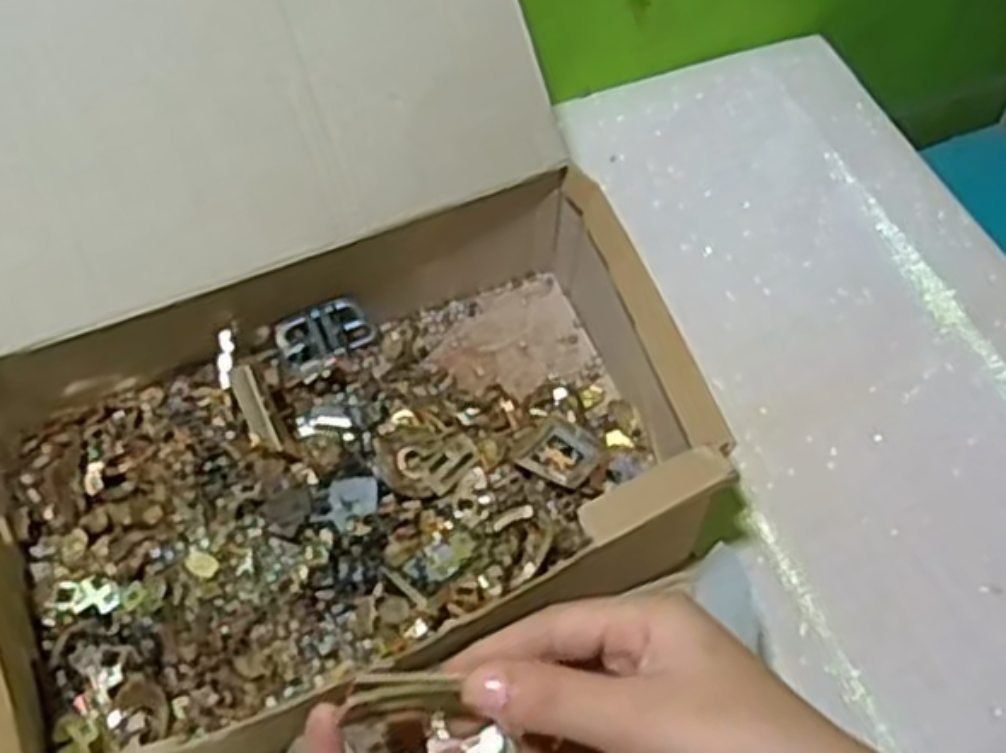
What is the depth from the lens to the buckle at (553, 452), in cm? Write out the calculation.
Edge pixels: (534, 431), (587, 482)
True size across the line of sight ≈ 4.0 cm
Apparent size = √((587 − 534)² + (482 − 431)²) = 74 px
Focal length ≈ 1100 px
Depth = focal length × true size / apparent size = 1100 × 4.0 / 74 = 59.5 cm
